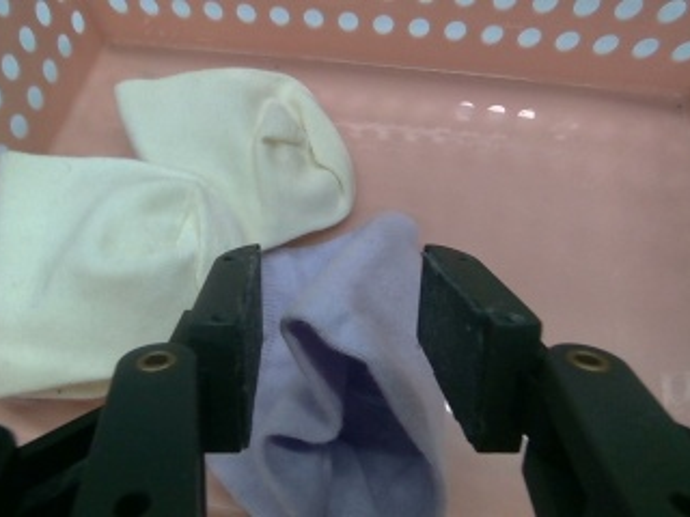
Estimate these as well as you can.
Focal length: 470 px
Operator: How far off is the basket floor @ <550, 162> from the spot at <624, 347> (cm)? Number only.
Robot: 7.7
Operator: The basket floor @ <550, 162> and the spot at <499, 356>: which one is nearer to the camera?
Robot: spot at <499, 356>
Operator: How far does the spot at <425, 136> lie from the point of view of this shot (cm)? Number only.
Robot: 20.1
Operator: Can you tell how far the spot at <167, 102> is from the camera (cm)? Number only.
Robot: 17.4
